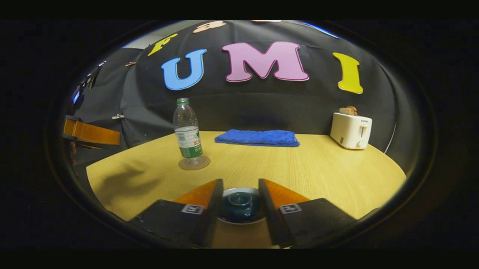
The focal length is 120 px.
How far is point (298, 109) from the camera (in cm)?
52.3
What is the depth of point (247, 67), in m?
0.484
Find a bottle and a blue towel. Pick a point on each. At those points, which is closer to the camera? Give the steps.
Bottle: pixel (185, 120), depth ≈ 28.3 cm
Blue towel: pixel (268, 138), depth ≈ 49.5 cm
Compare the depths: 28.3 < 49.5
Closer: bottle
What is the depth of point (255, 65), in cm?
47.0
